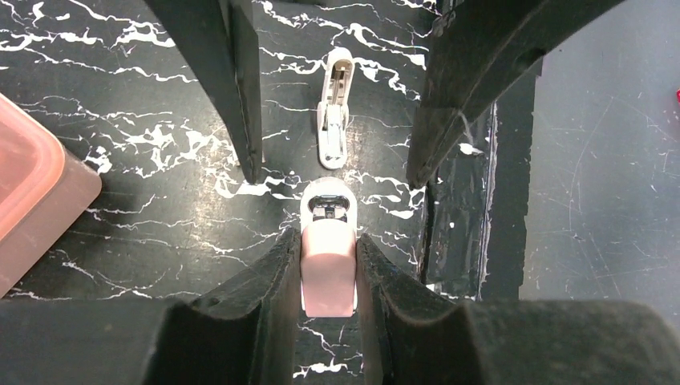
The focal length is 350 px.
distance camera to pixel 348,309: 151 mm.
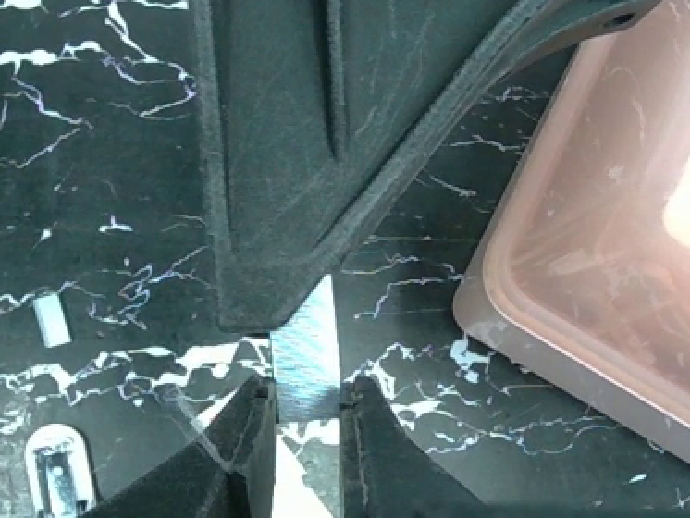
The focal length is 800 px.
distance camera to pixel 224,206: 137 mm.
